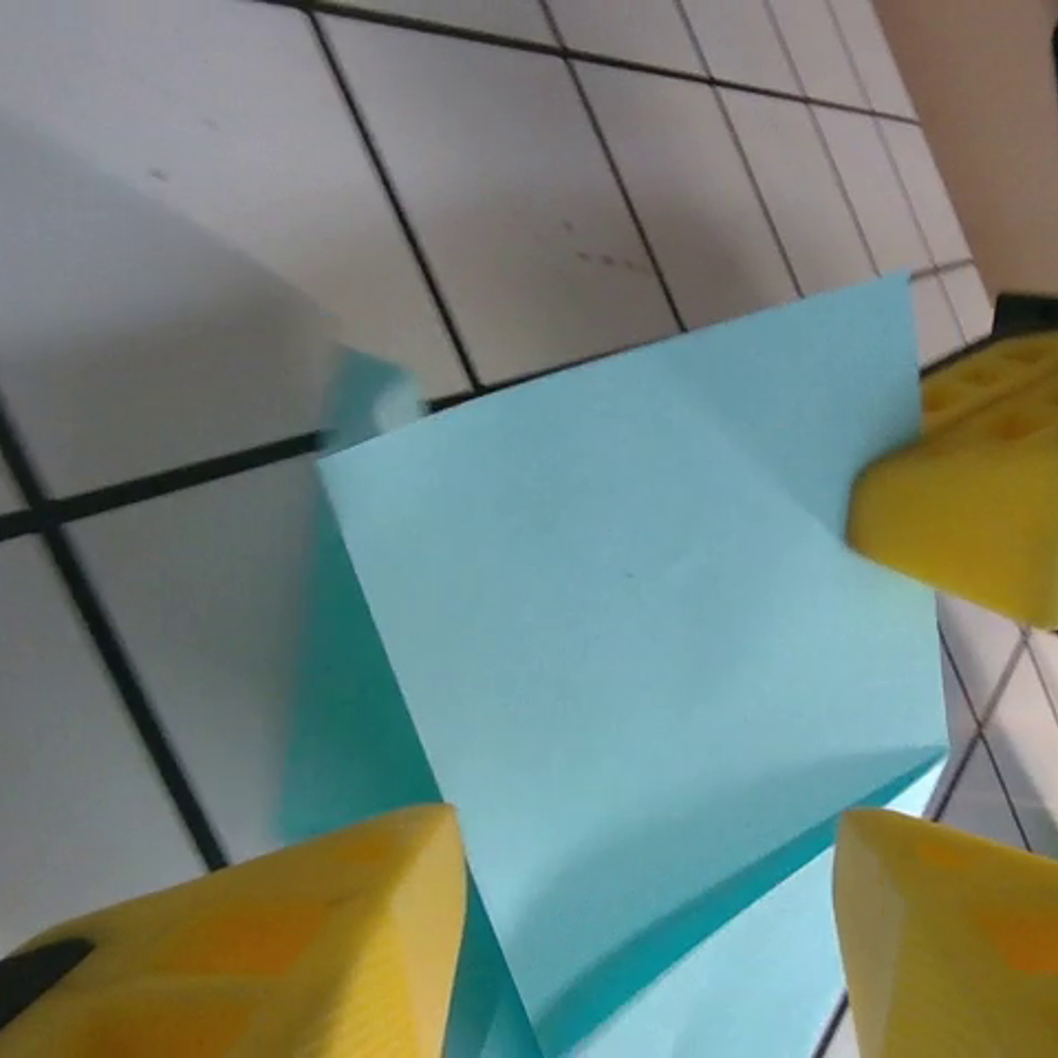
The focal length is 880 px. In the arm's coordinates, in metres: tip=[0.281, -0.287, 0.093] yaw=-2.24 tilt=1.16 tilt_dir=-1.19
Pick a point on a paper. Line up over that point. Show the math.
Paper: pixel (653, 673)
Spot straight below the gripper: (268, 888)
Gap right in the picture ≈ 0.029 m
Gap up in the picture ≈ 0.032 m
Picture right, in the arm's axes = (cos(yaw), sin(yaw)) = (cos(-2.24), sin(-2.24)) = (-0.620, -0.784)
Picture up, in the arm's axes = (-sin(yaw), cos(yaw)) = (0.784, -0.620)
Move = gap right × picture right + gap up × picture up = 0.029 × (-0.620, -0.784) + 0.032 × (0.784, -0.620) = (0.007, -0.043) m
New position = tip + move = (0.281, -0.287) + (0.007, -0.043) = (0.288, -0.330) m
Length of the move = √(0.007² + (-0.043)²) = 0.044 m
Lined up before the move (within 0.02 m)? 0.044 ≥ 0.02, so no
